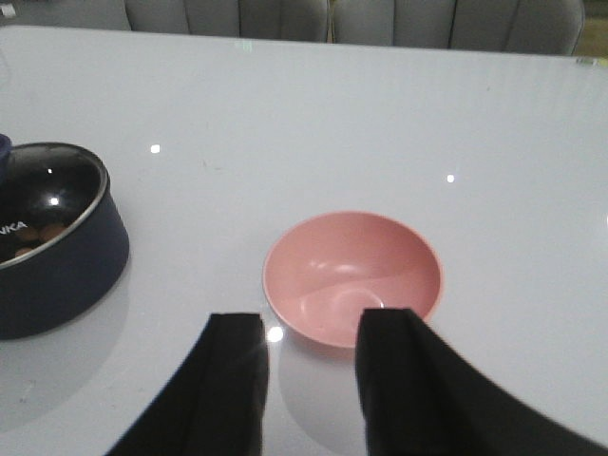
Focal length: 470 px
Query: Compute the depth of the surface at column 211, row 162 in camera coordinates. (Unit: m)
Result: 0.57 metres.
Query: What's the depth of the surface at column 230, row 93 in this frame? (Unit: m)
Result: 0.71 metres.
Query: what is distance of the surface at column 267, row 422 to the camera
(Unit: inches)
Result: 13 inches.
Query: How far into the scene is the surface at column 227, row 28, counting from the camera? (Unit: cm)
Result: 117 centimetres.
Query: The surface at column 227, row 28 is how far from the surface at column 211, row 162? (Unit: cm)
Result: 72 centimetres.
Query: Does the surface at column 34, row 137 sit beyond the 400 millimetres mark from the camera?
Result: Yes.
